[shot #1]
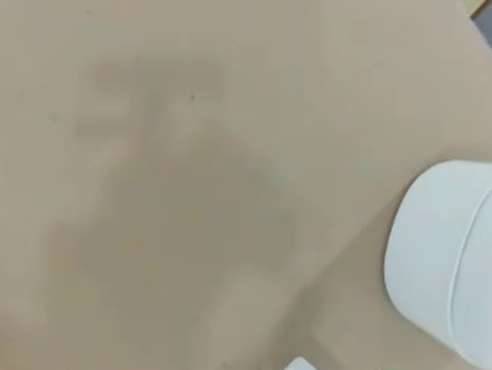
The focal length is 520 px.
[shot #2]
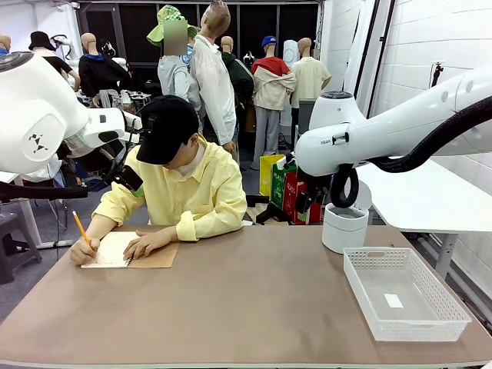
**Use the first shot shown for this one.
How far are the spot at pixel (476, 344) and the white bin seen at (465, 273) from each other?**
around 40 mm

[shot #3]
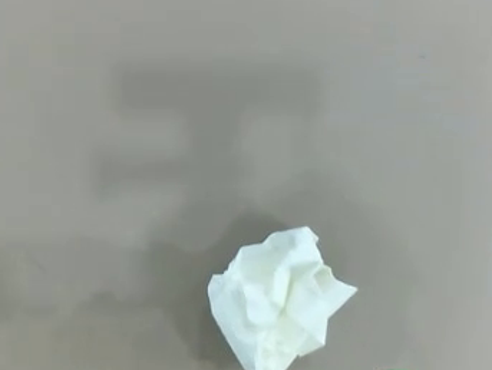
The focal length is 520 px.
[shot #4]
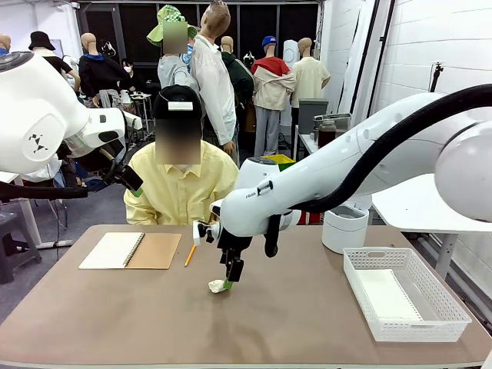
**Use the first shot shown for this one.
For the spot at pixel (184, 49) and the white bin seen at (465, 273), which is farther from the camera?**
the spot at pixel (184, 49)

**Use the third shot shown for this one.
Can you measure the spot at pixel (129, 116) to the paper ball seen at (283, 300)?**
around 91 mm

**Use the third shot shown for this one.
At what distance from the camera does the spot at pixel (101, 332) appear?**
around 197 mm

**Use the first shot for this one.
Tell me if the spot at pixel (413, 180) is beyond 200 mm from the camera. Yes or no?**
yes

